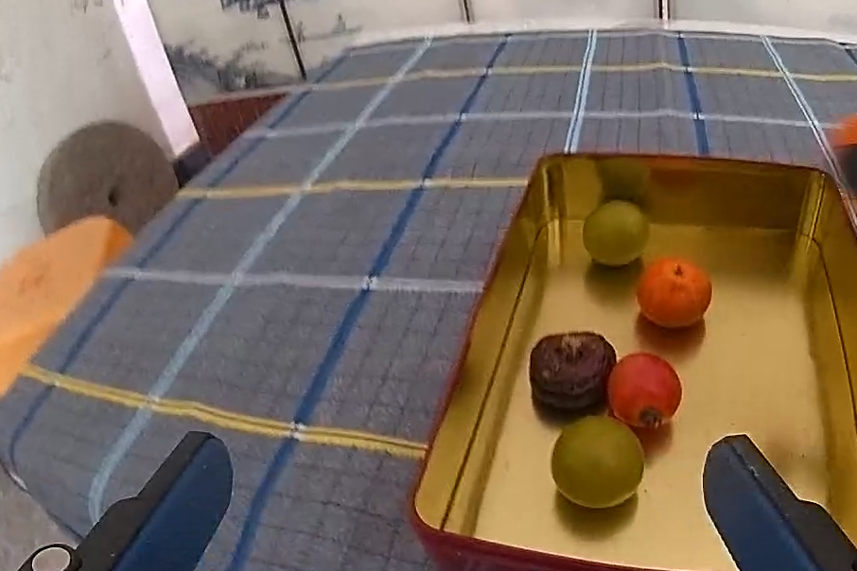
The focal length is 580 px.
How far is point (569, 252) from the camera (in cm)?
34.3
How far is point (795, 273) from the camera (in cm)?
29.6
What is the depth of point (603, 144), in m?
0.44
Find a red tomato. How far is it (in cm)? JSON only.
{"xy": [643, 382], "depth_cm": 23.0}
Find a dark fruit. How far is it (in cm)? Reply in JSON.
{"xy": [569, 365], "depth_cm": 25.0}
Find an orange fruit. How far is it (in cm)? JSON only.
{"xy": [675, 292], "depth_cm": 26.8}
